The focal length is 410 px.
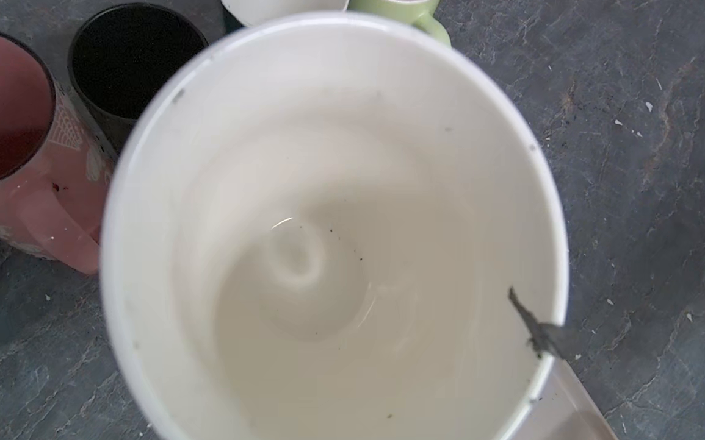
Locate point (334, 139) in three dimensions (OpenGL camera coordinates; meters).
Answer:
(-0.005, 0.018, -0.103)

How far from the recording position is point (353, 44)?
0.081 meters

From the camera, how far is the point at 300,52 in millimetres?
80

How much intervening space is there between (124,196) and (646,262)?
17.59 inches

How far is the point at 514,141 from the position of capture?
3.16 inches

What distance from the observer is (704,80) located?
0.480 meters

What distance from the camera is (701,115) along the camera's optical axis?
46.1 centimetres

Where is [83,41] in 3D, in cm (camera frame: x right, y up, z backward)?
(-16.0, 9.8, -24.7)

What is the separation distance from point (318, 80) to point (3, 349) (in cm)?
31.1

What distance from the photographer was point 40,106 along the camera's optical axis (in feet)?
0.806

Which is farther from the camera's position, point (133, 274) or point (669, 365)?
point (669, 365)

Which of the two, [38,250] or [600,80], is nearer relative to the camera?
[38,250]

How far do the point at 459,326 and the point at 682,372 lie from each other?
0.383 meters

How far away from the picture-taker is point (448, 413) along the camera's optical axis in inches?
3.13

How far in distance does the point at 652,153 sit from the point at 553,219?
1.464ft

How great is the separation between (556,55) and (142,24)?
39.4 centimetres

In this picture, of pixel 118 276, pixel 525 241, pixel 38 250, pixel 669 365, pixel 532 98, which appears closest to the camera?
pixel 118 276

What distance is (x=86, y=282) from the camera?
0.946 feet

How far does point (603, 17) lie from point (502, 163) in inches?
20.02

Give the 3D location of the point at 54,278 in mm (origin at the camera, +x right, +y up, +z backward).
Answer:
(-215, -40, -285)

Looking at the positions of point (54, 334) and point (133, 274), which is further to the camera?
point (54, 334)

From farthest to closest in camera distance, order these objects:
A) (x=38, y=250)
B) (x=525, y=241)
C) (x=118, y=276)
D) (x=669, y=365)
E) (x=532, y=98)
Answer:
1. (x=532, y=98)
2. (x=669, y=365)
3. (x=38, y=250)
4. (x=525, y=241)
5. (x=118, y=276)

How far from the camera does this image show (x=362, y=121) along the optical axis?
9.8cm
